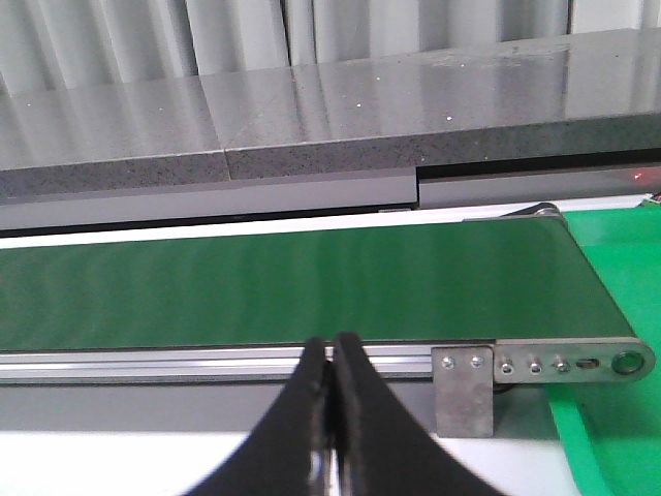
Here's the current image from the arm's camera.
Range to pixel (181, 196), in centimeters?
~64.9 centimeters.
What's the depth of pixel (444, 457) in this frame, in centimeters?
~6.9 centimeters.
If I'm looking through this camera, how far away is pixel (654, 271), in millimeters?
~441 millimeters.
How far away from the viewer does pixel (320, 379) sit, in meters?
~0.091 meters.
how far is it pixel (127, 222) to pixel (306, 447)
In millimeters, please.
~665 millimeters.
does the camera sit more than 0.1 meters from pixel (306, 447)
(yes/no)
No.
